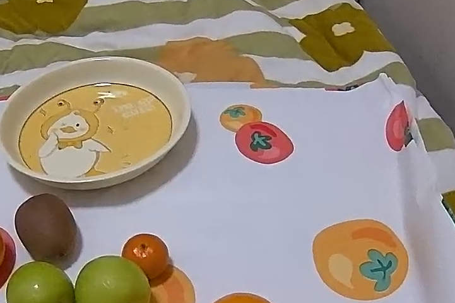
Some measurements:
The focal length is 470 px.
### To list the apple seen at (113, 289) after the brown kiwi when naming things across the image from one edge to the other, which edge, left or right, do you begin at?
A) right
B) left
B

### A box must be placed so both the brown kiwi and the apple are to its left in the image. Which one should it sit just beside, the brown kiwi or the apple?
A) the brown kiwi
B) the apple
B

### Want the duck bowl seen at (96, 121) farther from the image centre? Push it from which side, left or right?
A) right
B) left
A

